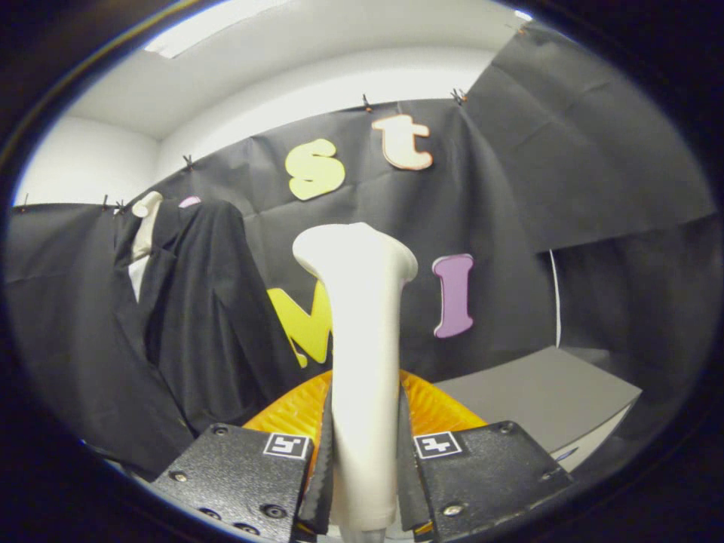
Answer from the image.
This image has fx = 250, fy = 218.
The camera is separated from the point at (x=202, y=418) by 260 millimetres.
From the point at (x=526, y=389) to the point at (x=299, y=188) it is 887 millimetres.
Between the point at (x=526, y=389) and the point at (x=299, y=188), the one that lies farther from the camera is the point at (x=299, y=188).
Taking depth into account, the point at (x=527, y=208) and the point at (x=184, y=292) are 903 millimetres apart.
